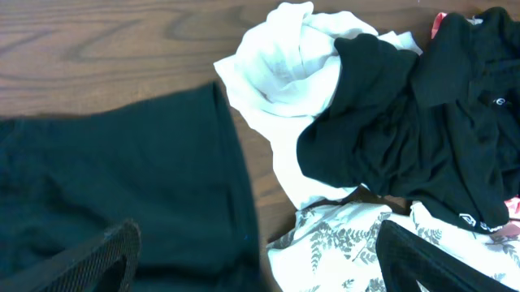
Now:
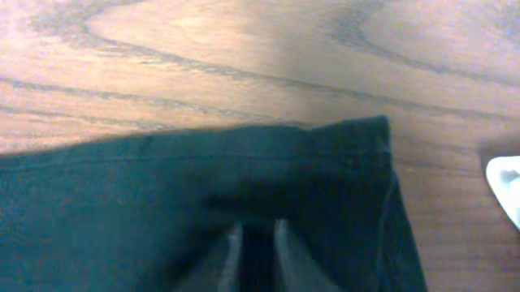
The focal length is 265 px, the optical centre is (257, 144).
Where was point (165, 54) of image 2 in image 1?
[109, 58]
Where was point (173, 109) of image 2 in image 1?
[116, 75]
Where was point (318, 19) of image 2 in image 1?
[159, 33]
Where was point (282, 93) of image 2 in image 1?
[150, 61]
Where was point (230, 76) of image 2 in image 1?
[132, 60]
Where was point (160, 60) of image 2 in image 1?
[108, 60]
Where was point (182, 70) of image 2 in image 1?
[116, 62]
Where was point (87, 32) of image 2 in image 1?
[80, 57]
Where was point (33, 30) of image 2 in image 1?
[62, 61]
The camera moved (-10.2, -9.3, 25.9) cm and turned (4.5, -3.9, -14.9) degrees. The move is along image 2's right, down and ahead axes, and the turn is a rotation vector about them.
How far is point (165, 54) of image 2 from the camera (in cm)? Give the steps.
Same point in image 1: (109, 58)
Lens distortion: small
Corrected for the turn = (109, 58) rotated by (-4.5, 3.9, 14.9) degrees = (158, 52)
Disparity in x = 158 − 165 = -7 px, too small to triangulate
Estimated depth ≈ 12.0 cm
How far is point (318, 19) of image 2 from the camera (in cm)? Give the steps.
Same point in image 1: (159, 33)
Lens distortion: small
Corrected for the turn = (159, 33) rotated by (-4.5, 3.9, 14.9) degrees = (209, 40)
Disparity in x = 209 − 318 = -109 px
Pixels from centre = 209 − 257 = -48 px
Depth = (focal length × move right − pixels from centre × move ahead) / disparity = (265 × (-10.2) − (-48) × 25.9) / (-109) = (-2703 − (-1243.2)) / (-109) = -1459.8 / (-109) = 13.4 cm
